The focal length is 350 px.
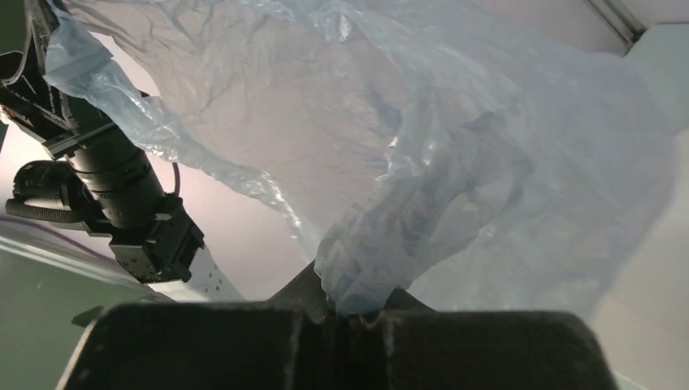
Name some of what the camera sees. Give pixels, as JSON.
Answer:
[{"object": "bag", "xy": [455, 145]}]

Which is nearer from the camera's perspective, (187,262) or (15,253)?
(187,262)

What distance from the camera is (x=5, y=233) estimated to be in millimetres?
697

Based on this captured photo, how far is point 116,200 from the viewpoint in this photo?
316 millimetres

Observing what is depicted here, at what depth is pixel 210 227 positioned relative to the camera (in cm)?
78.8

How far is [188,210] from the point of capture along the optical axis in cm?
76.3

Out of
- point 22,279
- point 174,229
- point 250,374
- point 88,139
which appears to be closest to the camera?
point 250,374

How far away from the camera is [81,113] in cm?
25.5

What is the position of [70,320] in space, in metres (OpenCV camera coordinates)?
(-0.580, 0.262, 0.724)

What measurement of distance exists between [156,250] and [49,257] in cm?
57.7

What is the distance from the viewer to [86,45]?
229mm

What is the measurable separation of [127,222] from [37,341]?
593mm

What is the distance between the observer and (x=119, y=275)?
766 millimetres

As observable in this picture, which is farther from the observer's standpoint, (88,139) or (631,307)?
(631,307)

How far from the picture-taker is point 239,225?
0.790m

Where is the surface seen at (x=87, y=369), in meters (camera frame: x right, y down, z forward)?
(-0.022, 0.015, 0.030)

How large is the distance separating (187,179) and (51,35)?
1.806 feet

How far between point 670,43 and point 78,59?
2.914 feet
